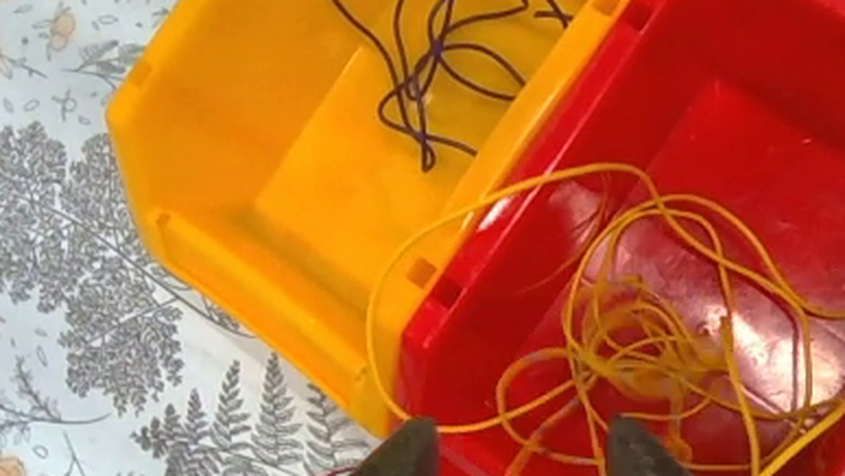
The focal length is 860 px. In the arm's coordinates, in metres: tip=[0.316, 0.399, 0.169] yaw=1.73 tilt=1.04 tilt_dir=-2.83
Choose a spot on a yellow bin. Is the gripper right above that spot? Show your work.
Yellow bin: at (278, 197)
Where the gripper would land: (633, 444)
Offset right in the image ~ -0.134 m
Offset up in the image ~ 0.093 m
Image right, in the arm's axes = (cos(yaw), sin(yaw)) = (cos(1.73), sin(1.73)) = (-0.159, 0.987)
Image up, in the arm's axes = (-sin(yaw), cos(yaw)) = (-0.987, -0.159)
Move = offset right * image right + offset up * image up = -0.134 * (-0.159, 0.987) + 0.093 * (-0.987, -0.159) = (-0.070, -0.147) m
Goal = tip + move = (0.316, 0.399) + (-0.070, -0.147) = (0.246, 0.252) m
Length of the move = sqrt((-0.070)**2 + (-0.147)**2) = 0.163 m
Lined up (within 0.02 m)? 0.163 >= 0.02, so no
